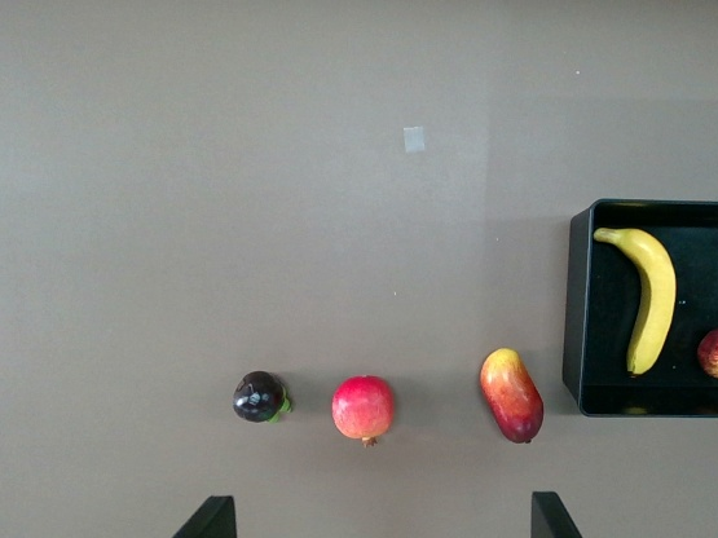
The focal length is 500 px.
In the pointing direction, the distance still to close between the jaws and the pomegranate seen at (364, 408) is 42.6cm.
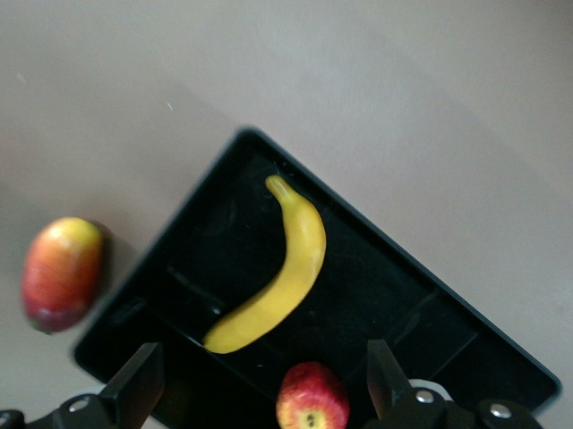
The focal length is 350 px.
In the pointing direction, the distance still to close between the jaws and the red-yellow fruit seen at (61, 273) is 15.3cm.
